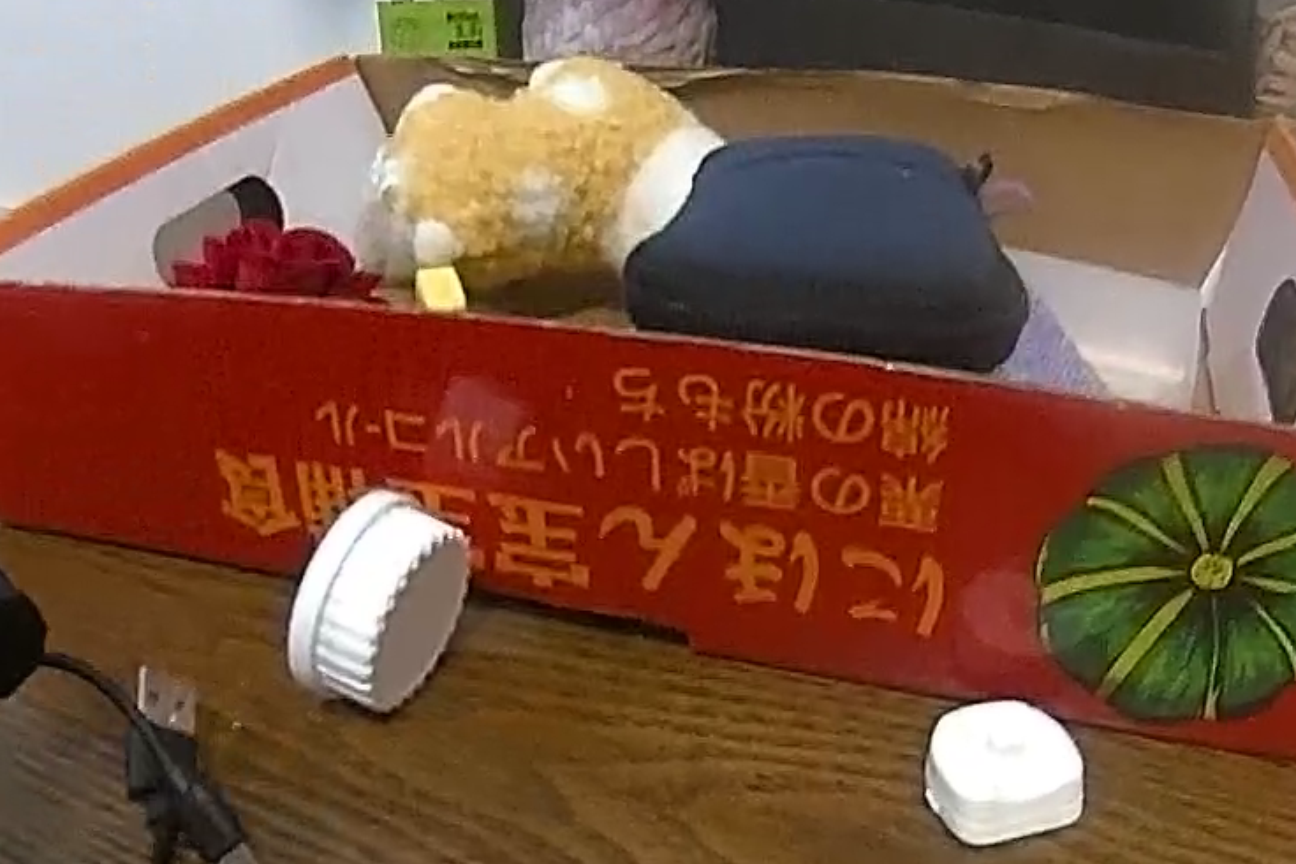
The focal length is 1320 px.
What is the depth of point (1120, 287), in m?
0.315
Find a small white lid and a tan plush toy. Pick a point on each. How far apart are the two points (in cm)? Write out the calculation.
Small white lid: at (379, 597), depth ≈ 23.4 cm
Tan plush toy: at (555, 176), depth ≈ 36.5 cm
Offset across the image ≈ 12.5 cm
Depth offset = 36.5 - 23.4 = 13.1 cm
Distance = √(offset across the image² + depth offset²) = √(12.5² + 13.1²) = 18.1 cm
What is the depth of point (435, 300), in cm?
34.7
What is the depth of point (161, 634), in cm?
28.3
